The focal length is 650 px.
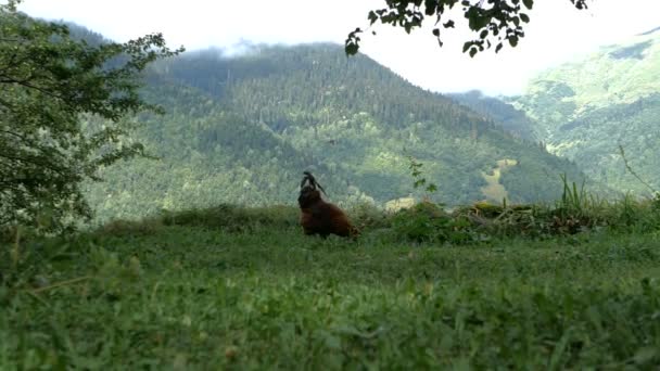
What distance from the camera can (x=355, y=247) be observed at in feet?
35.3

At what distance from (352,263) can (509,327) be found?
15.0 feet

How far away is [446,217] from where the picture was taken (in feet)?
48.3

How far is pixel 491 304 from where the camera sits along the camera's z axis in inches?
155

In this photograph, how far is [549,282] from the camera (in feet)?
18.1

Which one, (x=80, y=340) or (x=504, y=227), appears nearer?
(x=80, y=340)

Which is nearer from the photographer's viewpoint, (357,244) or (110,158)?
(357,244)

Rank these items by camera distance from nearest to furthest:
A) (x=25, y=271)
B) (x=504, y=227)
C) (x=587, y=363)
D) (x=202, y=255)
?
(x=587, y=363) → (x=25, y=271) → (x=202, y=255) → (x=504, y=227)

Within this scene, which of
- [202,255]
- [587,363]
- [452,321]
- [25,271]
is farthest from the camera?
[202,255]

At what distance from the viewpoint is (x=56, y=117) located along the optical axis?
12812 millimetres

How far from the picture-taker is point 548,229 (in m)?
14.3

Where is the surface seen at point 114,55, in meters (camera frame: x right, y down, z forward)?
(-4.31, -2.60, 13.04)

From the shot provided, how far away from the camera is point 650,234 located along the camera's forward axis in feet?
39.4

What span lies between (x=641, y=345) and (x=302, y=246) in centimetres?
749

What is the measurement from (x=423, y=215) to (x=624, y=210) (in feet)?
16.6

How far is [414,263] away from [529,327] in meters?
4.72

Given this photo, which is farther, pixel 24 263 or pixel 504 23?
pixel 504 23

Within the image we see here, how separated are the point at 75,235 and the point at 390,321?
254 inches

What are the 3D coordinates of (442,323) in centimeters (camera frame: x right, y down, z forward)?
(62, 77, 360)

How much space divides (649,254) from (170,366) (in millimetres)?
8249

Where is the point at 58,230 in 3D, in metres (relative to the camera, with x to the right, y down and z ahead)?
(-5.12, 0.85, 12.28)

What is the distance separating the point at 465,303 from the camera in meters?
4.03

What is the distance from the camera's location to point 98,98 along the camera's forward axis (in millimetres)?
11836
